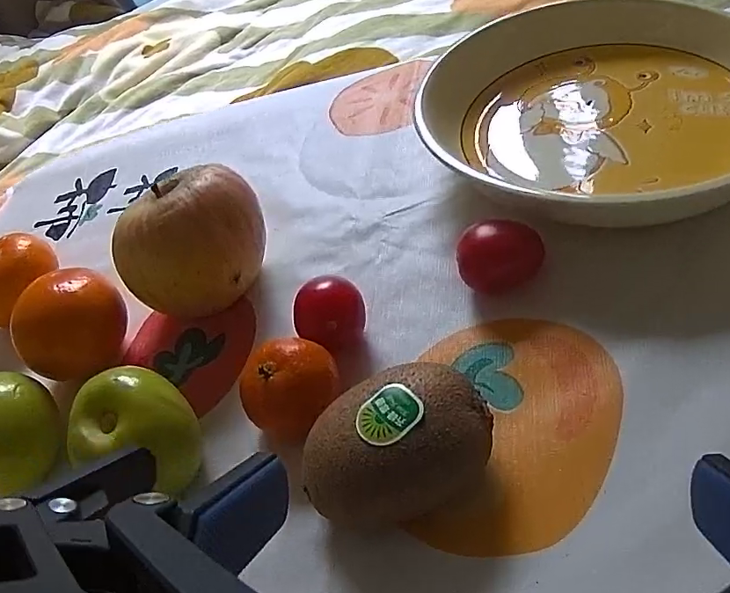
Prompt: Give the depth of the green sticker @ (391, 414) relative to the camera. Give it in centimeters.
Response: 19.8cm.

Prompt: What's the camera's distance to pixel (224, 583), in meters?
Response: 0.072m.

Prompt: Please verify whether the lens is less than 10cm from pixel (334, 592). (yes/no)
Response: No.

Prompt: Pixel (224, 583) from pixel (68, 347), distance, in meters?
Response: 0.249m.

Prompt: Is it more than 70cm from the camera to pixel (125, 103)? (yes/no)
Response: Yes.

